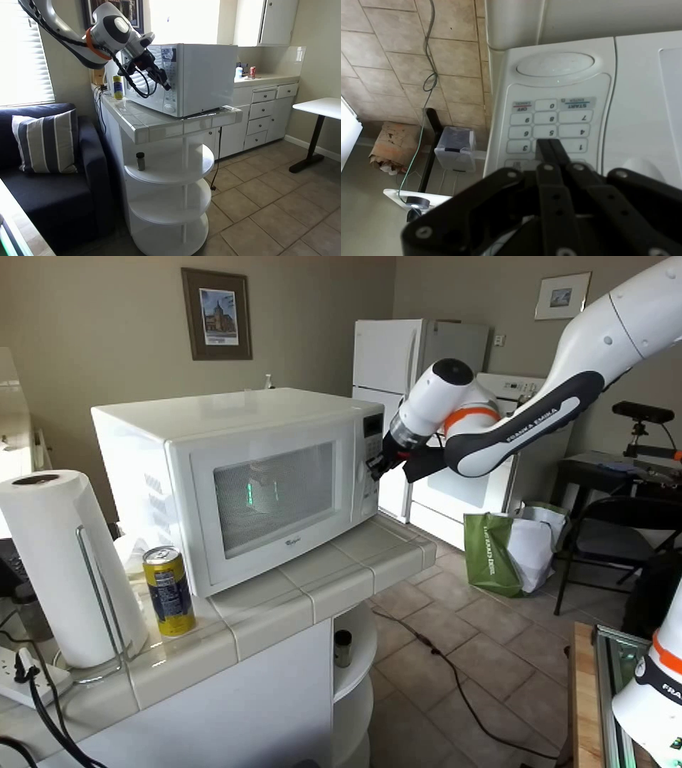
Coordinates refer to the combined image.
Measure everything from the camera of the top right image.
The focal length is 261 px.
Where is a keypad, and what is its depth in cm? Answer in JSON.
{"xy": [544, 132], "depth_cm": 19.4}
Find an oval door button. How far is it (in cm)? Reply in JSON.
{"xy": [554, 64], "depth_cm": 22.1}
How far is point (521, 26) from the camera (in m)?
0.244
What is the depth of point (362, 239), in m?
2.303
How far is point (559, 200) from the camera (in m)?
0.095
